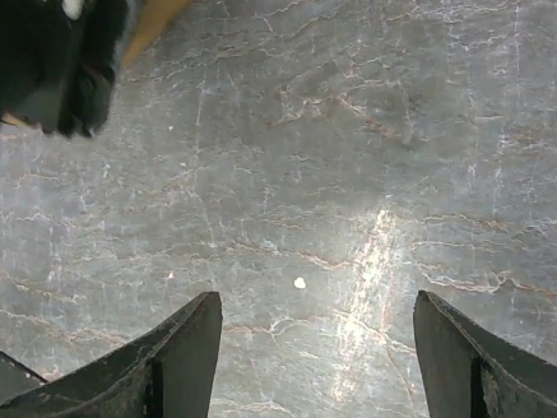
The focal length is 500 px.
| the spot at pixel [94, 8] distance from lens (m) | 0.23 |
| the spot at pixel [112, 343] camera range (m) | 0.37 |
| camera range to the spot at pixel [143, 365] (m) | 0.09 |
| the spot at pixel [342, 24] distance to camera (m) | 0.27 |
